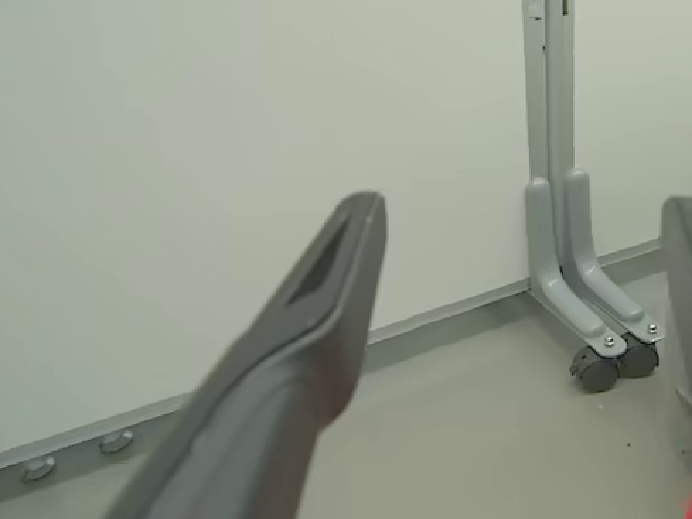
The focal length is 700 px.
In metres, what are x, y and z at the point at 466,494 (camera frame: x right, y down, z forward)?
(0.136, 0.262, 0.794)

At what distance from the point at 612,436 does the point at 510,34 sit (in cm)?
51.9

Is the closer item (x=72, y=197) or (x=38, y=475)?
(x=72, y=197)

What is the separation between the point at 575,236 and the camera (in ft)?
3.21

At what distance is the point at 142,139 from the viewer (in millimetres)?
774

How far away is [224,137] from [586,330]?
0.51 meters

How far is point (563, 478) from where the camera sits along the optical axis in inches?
30.84

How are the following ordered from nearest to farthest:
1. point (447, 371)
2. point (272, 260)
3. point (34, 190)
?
point (34, 190), point (272, 260), point (447, 371)

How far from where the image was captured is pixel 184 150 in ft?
2.60

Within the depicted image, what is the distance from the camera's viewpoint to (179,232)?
829mm

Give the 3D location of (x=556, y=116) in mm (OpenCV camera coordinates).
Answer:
(288, -196, 910)

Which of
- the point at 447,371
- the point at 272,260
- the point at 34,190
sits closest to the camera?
the point at 34,190

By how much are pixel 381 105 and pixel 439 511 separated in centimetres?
46.8

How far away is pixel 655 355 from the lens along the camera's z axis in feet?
2.88

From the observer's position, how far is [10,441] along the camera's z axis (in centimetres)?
87.7

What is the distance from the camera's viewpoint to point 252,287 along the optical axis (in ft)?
2.90

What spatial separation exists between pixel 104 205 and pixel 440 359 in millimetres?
485

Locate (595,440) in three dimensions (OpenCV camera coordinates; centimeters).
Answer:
(29.9, 22.1, 81.9)

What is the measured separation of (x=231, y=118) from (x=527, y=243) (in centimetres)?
45.4

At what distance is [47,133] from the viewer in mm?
747

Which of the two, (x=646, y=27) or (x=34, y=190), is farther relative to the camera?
(x=646, y=27)

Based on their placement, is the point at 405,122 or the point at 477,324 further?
the point at 477,324

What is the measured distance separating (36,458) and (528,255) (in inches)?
26.38
